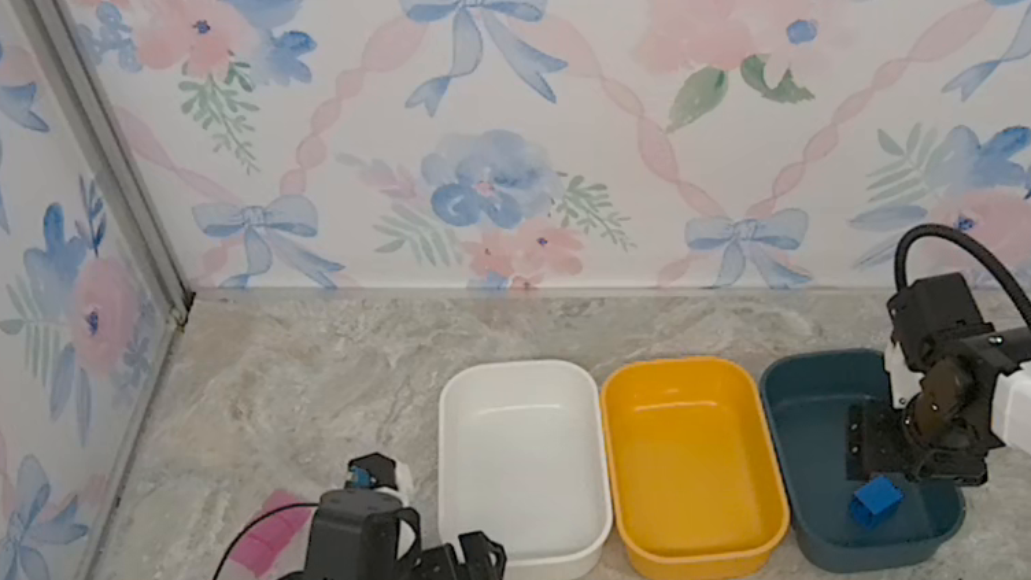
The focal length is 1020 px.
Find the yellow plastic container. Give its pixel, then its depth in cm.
(693, 457), 107.0 cm
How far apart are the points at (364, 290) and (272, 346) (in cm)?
13.4
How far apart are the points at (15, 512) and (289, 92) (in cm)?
48.6
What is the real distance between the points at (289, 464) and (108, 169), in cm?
36.6
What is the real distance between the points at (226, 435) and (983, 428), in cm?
77.8
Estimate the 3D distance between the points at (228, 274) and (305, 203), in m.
0.159
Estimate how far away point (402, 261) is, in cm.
122.7
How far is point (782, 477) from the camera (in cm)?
99.1
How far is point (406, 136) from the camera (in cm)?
110.1
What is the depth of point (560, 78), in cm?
104.7
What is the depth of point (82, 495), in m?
1.067
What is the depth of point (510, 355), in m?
1.179
